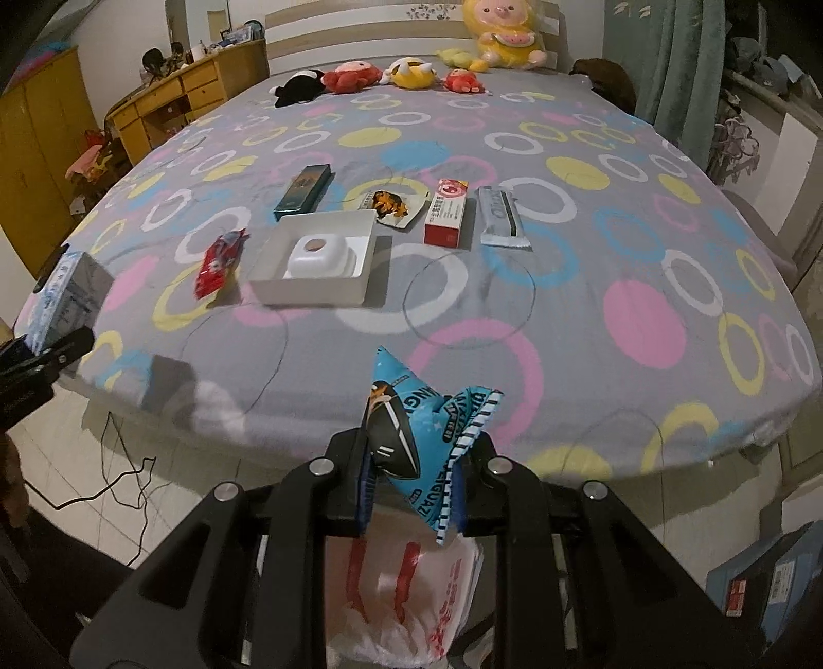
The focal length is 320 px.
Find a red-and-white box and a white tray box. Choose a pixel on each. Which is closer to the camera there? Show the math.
Red-and-white box: pixel (447, 211), depth ≈ 29.0 cm
White tray box: pixel (288, 293), depth ≈ 24.0 cm
Compare the depths: 24.0 < 29.0
Answer: white tray box
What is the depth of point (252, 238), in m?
0.317
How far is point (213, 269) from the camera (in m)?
0.242
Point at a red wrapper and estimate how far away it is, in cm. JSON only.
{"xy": [219, 262], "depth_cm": 25.4}
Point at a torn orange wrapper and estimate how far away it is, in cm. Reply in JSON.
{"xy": [393, 205], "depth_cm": 32.2}
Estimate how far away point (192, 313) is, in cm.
25.4
